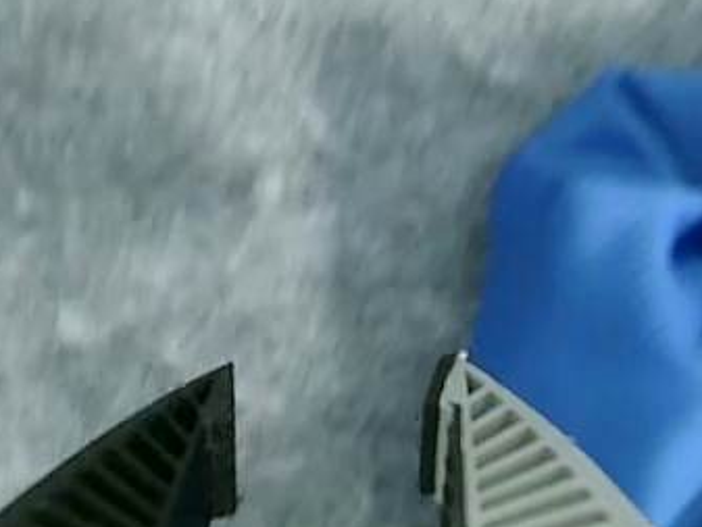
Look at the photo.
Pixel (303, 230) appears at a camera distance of 160 millimetres.
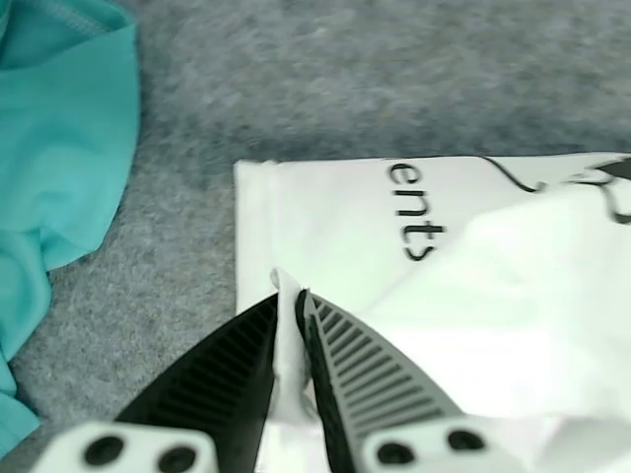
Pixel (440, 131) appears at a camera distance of 194 millimetres.
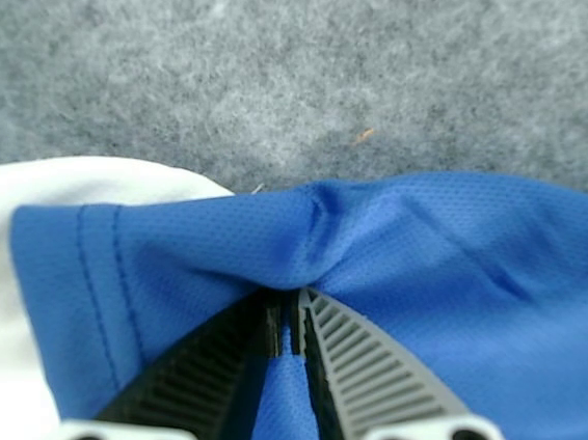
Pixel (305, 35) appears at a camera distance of 94 millimetres.
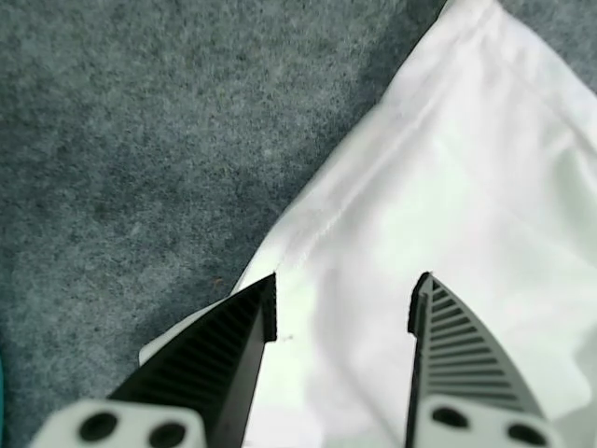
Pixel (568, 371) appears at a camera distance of 192 millimetres.
